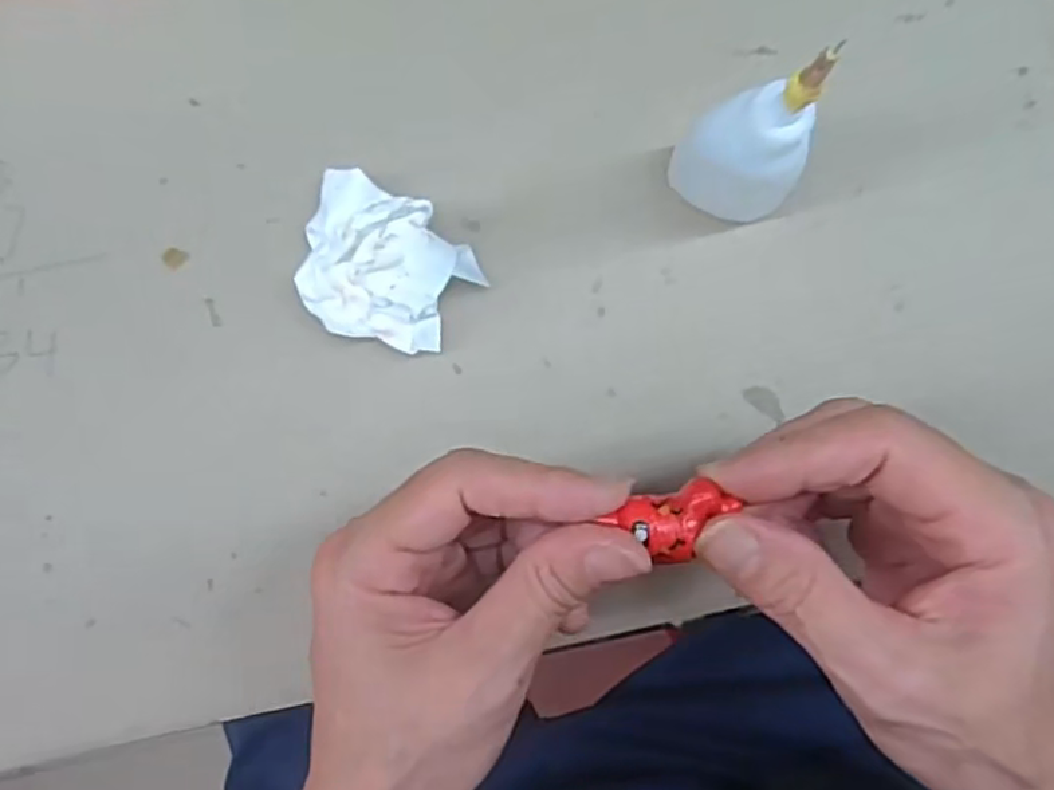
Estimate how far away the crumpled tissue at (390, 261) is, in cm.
28.8
